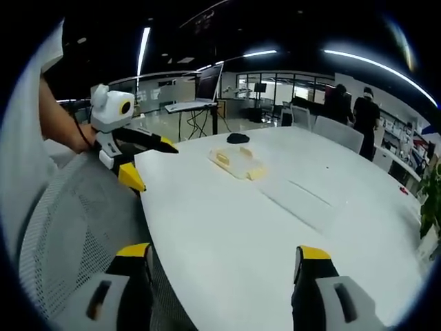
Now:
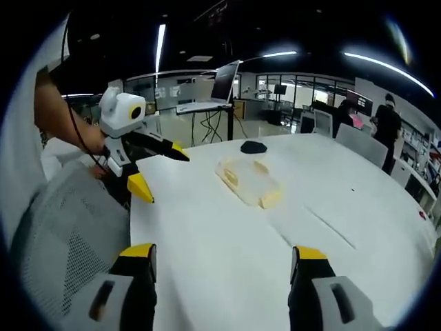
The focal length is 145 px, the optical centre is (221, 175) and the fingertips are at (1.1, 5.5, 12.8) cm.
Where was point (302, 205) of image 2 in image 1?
[283, 178]
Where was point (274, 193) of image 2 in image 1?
[259, 170]
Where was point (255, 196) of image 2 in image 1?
[243, 172]
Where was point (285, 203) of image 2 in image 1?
[269, 177]
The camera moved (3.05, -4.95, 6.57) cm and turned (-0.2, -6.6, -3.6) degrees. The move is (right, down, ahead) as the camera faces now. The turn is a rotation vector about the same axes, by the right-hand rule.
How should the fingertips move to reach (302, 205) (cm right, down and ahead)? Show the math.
In image 1: (283, 178)
Lens distortion: too large to triangulate
Estimated depth ≈ 28.7 cm
Right of the camera ≈ 18.2 cm
Down from the camera ≈ 6.9 cm
Offset = (right, down, depth) - fingertips = (18.2, 6.9, 28.7) - (1.1, 5.5, 12.8) = (17.1, 1.4, 15.9) cm
Would the fingertips close on that exact spot? no
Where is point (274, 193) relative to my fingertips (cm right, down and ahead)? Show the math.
In image 1: (259, 170)
Lens distortion: small
With the camera's turn undone = (259, 170) rotated by (0.2, 6.6, 3.6) degrees = (278, 172)
Parallax in y = 172 - 193 = -21 px
Pixels from centre = 172 - 175 = -3 px
Depth = (focal length * move down - pixels from centre * move ahead) / parallax = (145 * (-4.95) - (-3) * 6.57) / (-21) = (-717.75 - (-19.71)) / (-21) = -698.04 / (-21) = 33.2 cm
Right of the camera ≈ 12.8 cm
Down from the camera ≈ 4.4 cm
Offset = (right, down, depth) - fingertips = (12.8, 4.4, 33.2) - (1.1, 5.5, 12.8) = (11.7, -1.1, 20.4) cm
Would the fingertips close on that exact spot? no
